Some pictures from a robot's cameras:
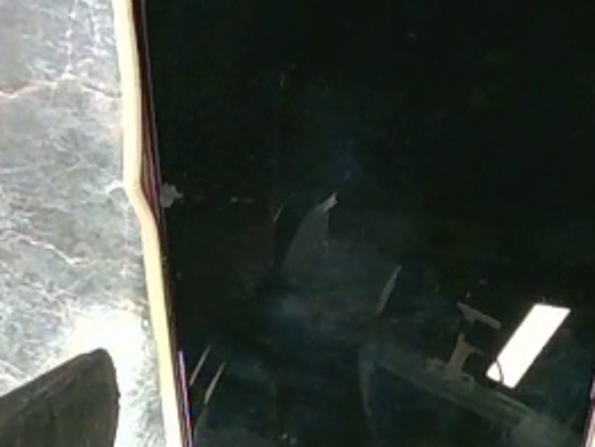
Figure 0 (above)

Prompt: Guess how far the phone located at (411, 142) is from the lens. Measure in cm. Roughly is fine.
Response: 12

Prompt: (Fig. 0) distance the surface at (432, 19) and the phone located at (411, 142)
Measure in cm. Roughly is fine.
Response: 2

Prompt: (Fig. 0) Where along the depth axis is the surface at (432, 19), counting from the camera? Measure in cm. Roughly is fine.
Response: 12

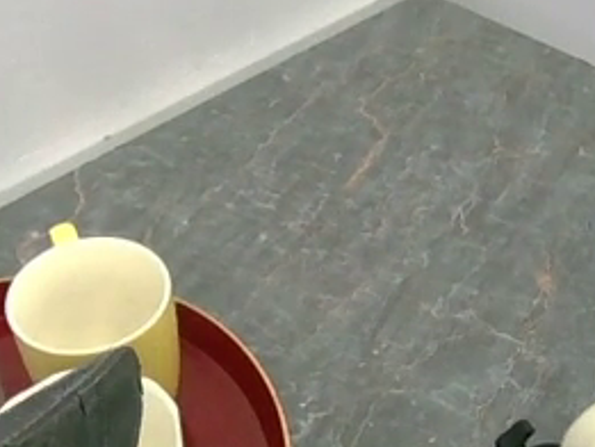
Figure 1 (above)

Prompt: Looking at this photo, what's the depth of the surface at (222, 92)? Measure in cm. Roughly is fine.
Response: 78

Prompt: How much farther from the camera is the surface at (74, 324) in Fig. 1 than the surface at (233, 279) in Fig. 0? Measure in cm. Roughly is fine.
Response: 31

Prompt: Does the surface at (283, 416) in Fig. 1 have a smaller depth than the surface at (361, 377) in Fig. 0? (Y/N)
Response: N

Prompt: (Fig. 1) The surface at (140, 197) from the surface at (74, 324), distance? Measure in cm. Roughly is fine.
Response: 23

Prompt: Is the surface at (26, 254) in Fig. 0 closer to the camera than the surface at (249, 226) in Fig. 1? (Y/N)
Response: Y

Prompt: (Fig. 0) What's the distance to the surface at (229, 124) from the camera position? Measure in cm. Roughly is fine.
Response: 13

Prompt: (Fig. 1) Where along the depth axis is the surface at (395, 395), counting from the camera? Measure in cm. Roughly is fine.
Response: 53

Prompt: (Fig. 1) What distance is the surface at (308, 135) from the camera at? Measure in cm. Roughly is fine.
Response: 73

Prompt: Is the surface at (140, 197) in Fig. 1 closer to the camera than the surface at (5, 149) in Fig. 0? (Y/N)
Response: N

